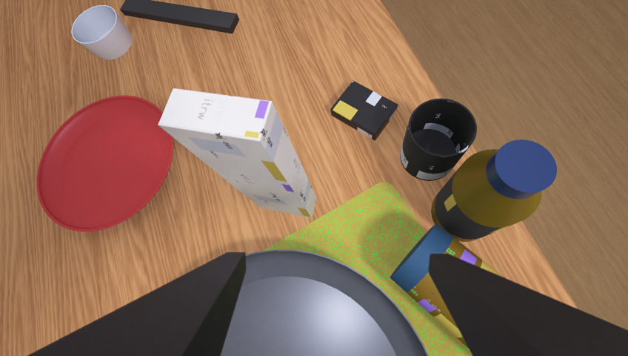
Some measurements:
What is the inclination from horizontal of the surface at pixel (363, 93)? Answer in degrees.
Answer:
0°
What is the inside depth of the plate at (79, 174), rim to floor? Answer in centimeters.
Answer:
0.8cm
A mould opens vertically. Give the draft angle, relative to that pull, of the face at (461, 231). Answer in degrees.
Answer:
0°
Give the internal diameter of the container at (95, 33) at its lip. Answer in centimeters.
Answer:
5.4cm
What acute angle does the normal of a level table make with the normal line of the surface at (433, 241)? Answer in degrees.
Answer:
21°
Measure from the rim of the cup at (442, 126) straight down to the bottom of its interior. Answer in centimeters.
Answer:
4.8cm
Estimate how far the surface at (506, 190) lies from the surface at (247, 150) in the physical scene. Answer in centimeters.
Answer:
13.8cm
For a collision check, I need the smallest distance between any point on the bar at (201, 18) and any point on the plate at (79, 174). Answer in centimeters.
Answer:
11.1cm
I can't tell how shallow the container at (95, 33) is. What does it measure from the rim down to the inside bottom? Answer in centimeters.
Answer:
3.0cm
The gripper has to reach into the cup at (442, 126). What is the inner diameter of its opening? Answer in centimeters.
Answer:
4.7cm
